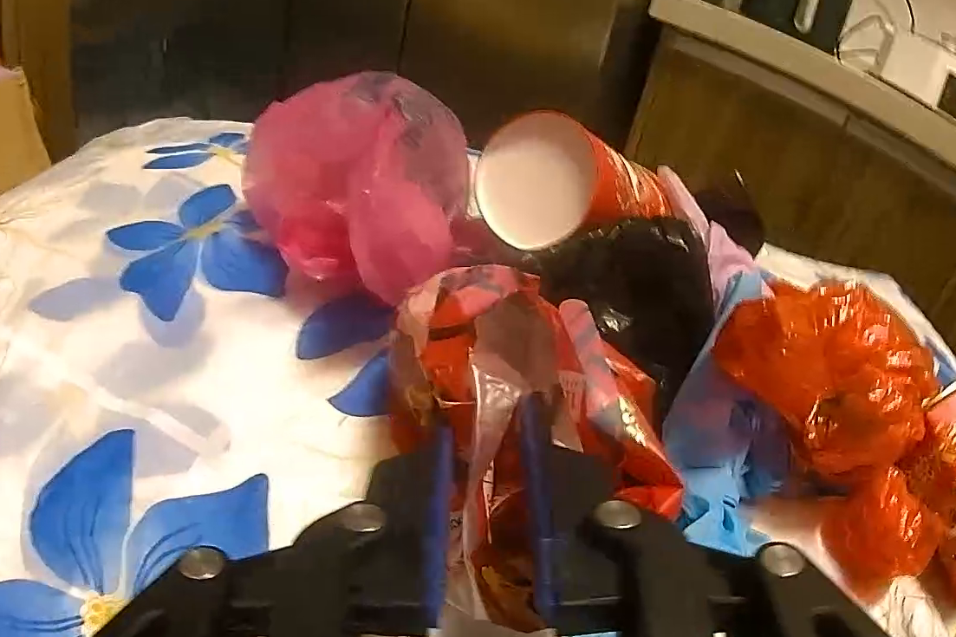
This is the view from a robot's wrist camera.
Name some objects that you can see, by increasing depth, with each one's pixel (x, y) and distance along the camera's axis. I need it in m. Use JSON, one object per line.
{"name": "red plastic bag", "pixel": [468, 344], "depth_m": 0.123}
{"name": "red plastic bag", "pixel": [881, 533], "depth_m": 0.132}
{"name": "red plastic bag", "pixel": [849, 380], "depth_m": 0.141}
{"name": "pink plastic bag", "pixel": [362, 178], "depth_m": 0.150}
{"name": "black plastic bag", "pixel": [645, 283], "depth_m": 0.162}
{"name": "red paper cup", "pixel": [543, 178], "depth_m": 0.196}

